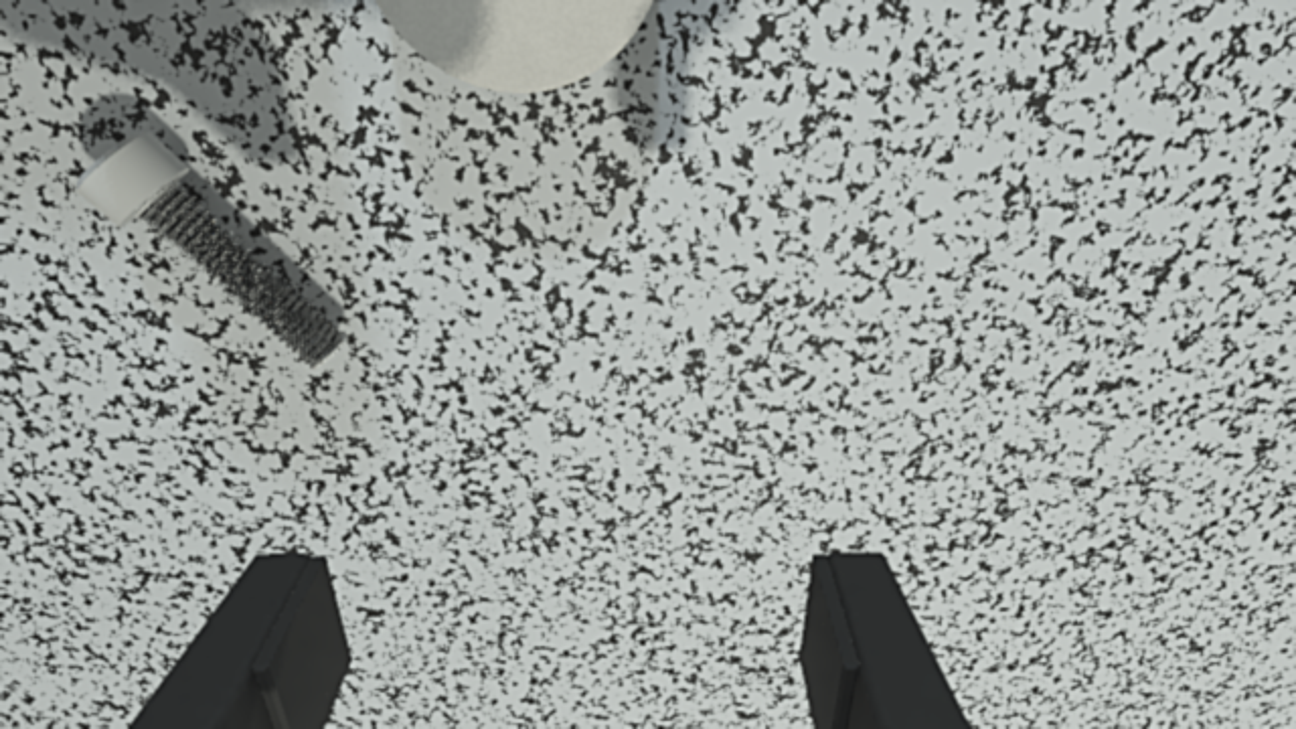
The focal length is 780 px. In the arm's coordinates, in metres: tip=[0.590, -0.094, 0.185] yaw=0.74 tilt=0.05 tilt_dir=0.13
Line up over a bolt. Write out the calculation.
Bolt: at (156, 201)
Going straight down, the gripper lands at: (587, 305)
Error right in the picture ~ -0.086 m
Error up in the picture ~ 0.033 m
Picture right, in the arm's axes = (cos(yaw), sin(yaw)) = (cos(0.74), sin(0.74)) = (0.738, 0.674)
Picture up, in the arm's axes = (-sin(yaw), cos(yaw)) = (-0.674, 0.738)
Move = error right * picture right + error up * picture up = -0.086 * (0.738, 0.674) + 0.033 * (-0.674, 0.738) = (-0.086, -0.034) m
Goal = tip + move = (0.590, -0.094) + (-0.086, -0.034) = (0.504, -0.128) m
Length of the move = sqrt((-0.086)**2 + (-0.034)**2) = 0.092 m
Already lined up (within 0.02 m)? 0.092 >= 0.02, so no
